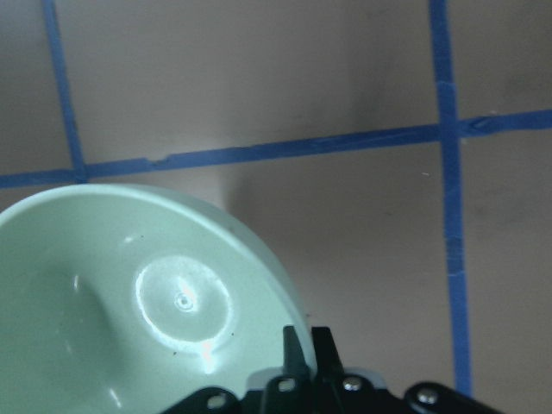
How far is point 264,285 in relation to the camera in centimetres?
18.0

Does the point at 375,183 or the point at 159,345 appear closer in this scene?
the point at 159,345

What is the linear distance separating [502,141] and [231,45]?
6.55 inches

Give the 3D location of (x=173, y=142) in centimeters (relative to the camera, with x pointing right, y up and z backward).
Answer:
(-6.8, 4.2, -26.4)

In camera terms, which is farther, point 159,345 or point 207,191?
point 207,191

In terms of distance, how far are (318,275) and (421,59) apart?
0.464 ft

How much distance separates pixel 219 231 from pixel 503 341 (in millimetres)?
191

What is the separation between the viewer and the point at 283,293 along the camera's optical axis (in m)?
0.153

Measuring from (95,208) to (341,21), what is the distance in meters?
0.167

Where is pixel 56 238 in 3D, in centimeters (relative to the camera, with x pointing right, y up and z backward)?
(-10.1, -1.4, -18.3)

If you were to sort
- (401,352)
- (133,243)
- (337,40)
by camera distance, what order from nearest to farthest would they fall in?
(133,243) < (337,40) < (401,352)

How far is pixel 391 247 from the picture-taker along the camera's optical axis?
0.245m

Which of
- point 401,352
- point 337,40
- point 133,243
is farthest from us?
point 401,352

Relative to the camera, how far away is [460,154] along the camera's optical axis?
0.746 ft

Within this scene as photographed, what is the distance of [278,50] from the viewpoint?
239mm

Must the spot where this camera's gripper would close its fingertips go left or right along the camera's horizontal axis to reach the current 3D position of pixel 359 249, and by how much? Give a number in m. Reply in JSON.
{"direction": "right", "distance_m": 0.039}

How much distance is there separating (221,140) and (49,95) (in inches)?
5.08

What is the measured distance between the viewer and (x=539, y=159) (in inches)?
8.62

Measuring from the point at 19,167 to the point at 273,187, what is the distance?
0.631 ft

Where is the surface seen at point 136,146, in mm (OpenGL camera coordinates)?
(-95, 41, -270)

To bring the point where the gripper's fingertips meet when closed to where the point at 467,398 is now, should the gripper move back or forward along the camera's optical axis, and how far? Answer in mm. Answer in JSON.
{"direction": "back", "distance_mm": 56}

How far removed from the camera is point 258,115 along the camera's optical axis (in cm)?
24.9

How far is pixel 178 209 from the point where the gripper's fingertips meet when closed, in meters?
0.077

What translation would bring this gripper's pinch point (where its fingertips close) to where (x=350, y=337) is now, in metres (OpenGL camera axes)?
(0.036, -0.027, -0.101)

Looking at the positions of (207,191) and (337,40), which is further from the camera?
(207,191)

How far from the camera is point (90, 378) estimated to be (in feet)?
0.665

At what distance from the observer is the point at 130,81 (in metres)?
0.263
